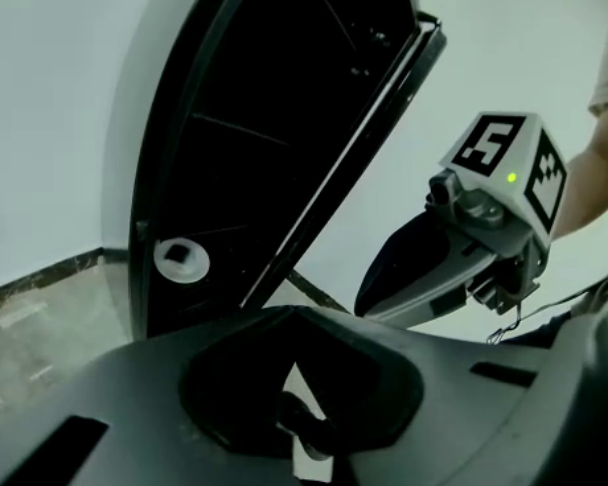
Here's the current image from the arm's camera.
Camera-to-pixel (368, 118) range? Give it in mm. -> 346mm
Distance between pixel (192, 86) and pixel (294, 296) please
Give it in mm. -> 947mm
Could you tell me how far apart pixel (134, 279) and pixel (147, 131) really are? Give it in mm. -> 212mm
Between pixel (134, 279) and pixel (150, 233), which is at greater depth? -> pixel (134, 279)
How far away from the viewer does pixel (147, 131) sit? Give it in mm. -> 121mm
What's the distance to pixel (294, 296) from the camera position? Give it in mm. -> 979mm
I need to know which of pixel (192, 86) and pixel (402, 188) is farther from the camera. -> pixel (402, 188)
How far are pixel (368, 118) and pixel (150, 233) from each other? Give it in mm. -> 423mm
